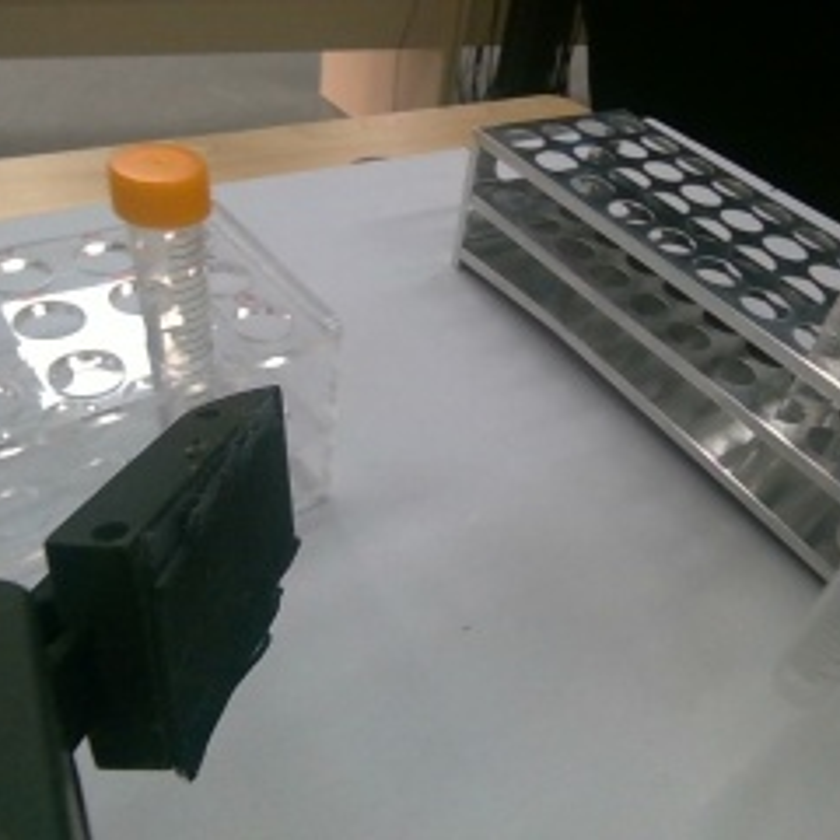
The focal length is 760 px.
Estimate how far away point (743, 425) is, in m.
0.295
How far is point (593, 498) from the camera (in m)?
0.289
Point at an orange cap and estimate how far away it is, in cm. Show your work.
Pixel: (159, 169)
Opposite edges: (110, 187), (208, 187)
Span in the image = 208 - 110 = 98 px
Physical span ≈ 2.0 cm
Distance from the camera = focal length * physical span / span in the image = 760 * 2.0 / 98 = 15.5 cm
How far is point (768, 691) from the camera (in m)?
0.242
